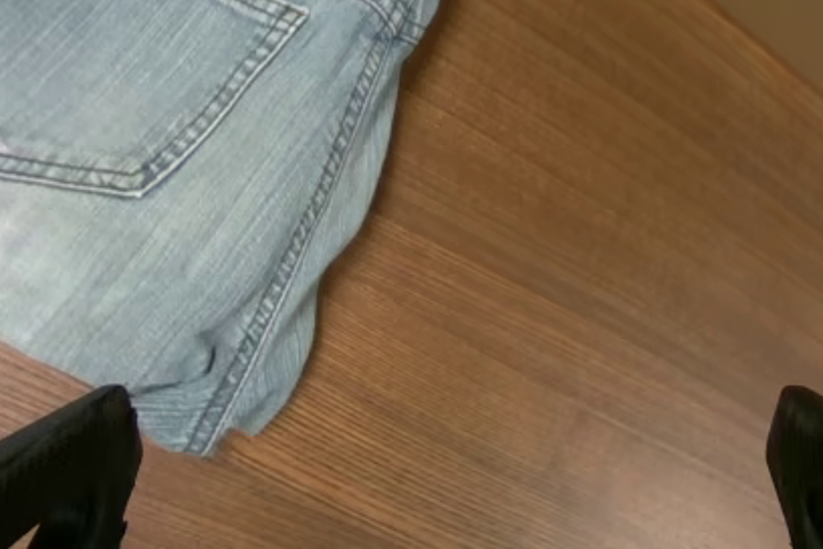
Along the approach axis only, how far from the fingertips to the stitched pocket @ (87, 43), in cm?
20.7
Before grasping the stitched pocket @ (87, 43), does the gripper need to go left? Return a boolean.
True
